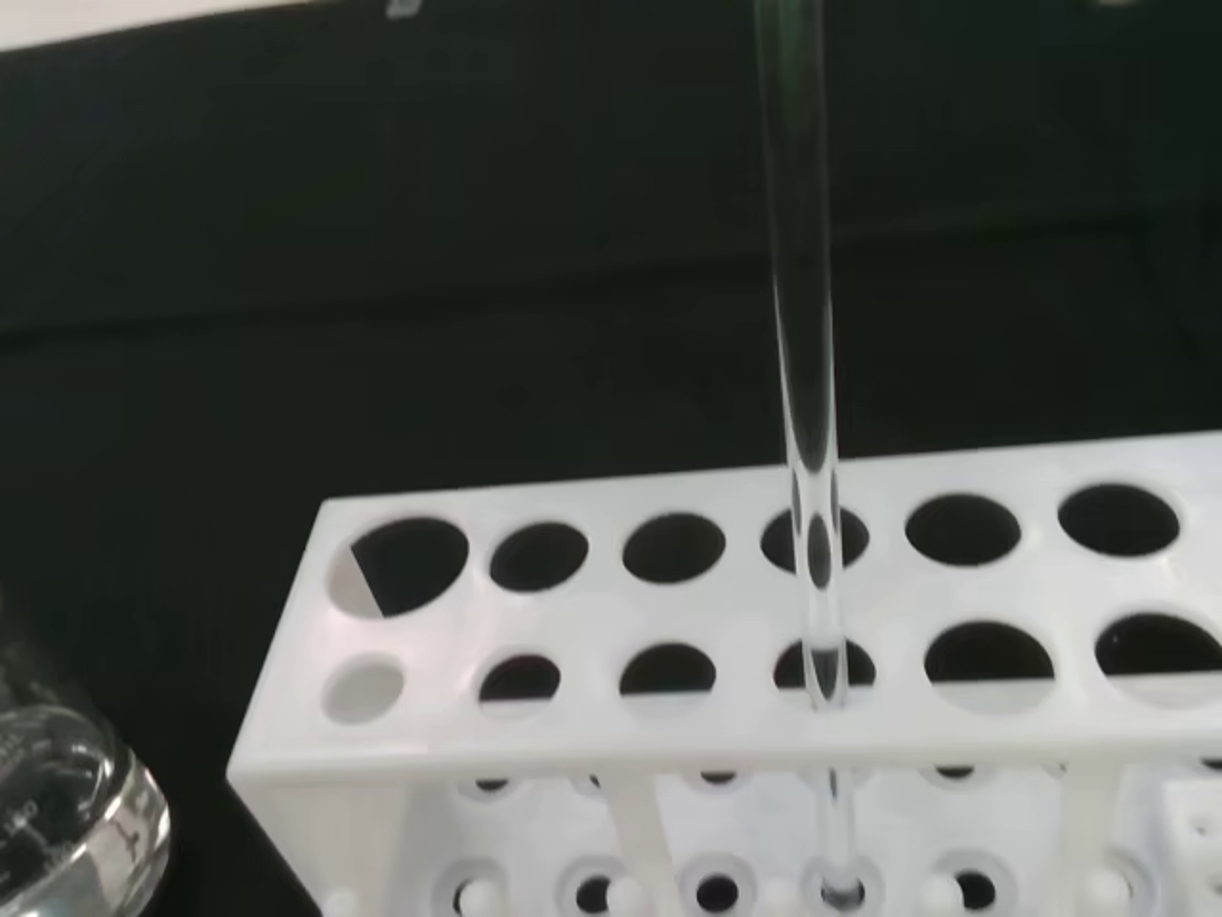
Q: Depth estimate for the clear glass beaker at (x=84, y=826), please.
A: 0.277 meters
